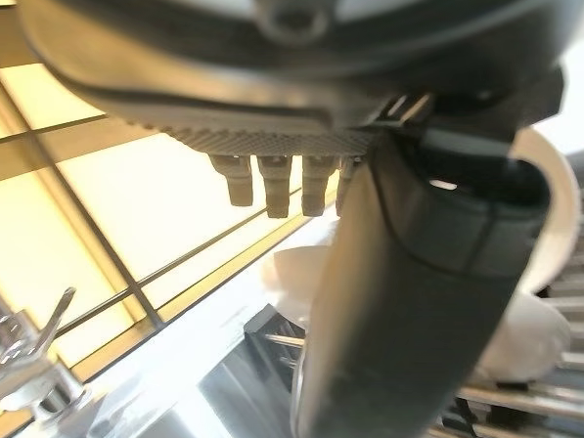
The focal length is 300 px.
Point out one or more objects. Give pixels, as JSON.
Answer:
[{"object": "chrome tap", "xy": [29, 366]}]

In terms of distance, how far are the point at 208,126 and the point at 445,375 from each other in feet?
0.246

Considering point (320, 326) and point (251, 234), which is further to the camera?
point (251, 234)

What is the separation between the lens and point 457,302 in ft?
0.180

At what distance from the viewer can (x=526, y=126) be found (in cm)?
5.3

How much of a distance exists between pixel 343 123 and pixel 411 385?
2.34 inches

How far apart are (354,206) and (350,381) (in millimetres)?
41

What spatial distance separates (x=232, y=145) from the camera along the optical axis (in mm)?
77

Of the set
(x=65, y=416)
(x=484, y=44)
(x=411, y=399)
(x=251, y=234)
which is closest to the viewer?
(x=484, y=44)

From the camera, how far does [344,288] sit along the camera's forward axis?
0.065 meters

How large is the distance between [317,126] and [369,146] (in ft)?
0.039

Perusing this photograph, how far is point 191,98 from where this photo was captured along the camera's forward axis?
5.6 centimetres

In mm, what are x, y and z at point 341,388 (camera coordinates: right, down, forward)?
(12, 41, 69)

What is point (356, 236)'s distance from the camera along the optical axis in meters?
0.062

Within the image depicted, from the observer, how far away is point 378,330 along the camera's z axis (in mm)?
61

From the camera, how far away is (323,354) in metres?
0.072

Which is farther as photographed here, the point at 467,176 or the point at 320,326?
the point at 320,326

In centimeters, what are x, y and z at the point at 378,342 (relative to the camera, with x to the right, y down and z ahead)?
(1.8, 2.7, 6.2)
